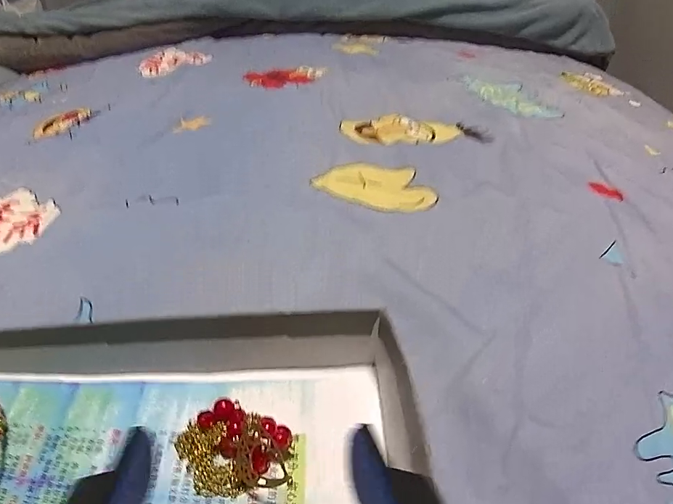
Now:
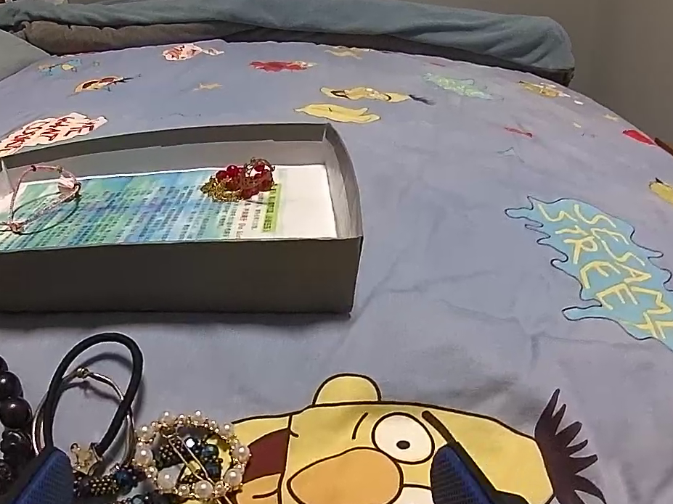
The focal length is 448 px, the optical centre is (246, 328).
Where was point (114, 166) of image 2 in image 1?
[49, 361]
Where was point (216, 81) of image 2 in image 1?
[201, 116]
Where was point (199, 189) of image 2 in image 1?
[173, 446]
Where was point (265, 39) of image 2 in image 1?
[260, 32]
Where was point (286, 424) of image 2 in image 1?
out of view
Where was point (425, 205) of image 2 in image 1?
[534, 473]
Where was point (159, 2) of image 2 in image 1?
[133, 1]
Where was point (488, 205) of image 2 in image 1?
[614, 437]
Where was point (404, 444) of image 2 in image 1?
out of view
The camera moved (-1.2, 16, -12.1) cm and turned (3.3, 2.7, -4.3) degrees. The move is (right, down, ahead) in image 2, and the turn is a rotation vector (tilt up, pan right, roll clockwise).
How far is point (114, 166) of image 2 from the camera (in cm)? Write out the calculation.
Match in image 1: (49, 361)
Lens distortion: too large to triangulate
Depth ≈ 34.3 cm
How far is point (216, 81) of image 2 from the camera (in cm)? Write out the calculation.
Match in image 1: (201, 116)
Lens distortion: too large to triangulate
Depth ≈ 63.7 cm
